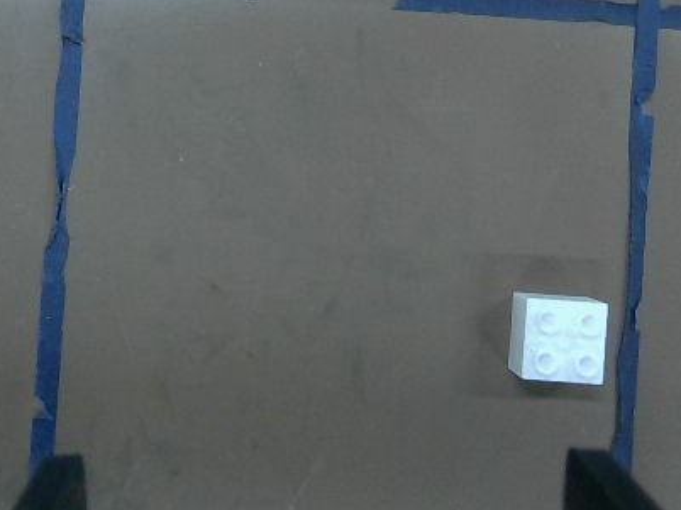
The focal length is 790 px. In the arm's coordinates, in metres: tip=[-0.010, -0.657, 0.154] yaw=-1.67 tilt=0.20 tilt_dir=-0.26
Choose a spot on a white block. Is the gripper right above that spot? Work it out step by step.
White block: at (558, 331)
Where the gripper would land: (282, 363)
Offset right in the picture: about 0.105 m
Offset up in the picture: about 0.012 m
Picture right, in the arm's axes = (cos(yaw), sin(yaw)) = (cos(-1.67), sin(-1.67)) = (-0.099, -0.995)
Picture up, in the arm's axes = (-sin(yaw), cos(yaw)) = (0.995, -0.099)
Move = offset right * picture right + offset up * picture up = 0.105 * (-0.099, -0.995) + 0.012 * (0.995, -0.099) = (0.002, -0.106) m
New position = tip + move = (-0.010, -0.657) + (0.002, -0.106) = (-0.008, -0.763) m
Length of the move = sqrt(0.002^2 + (-0.106)^2) = 0.106 m
Lined up (within 0.02 m)? 0.106 >= 0.02, so no
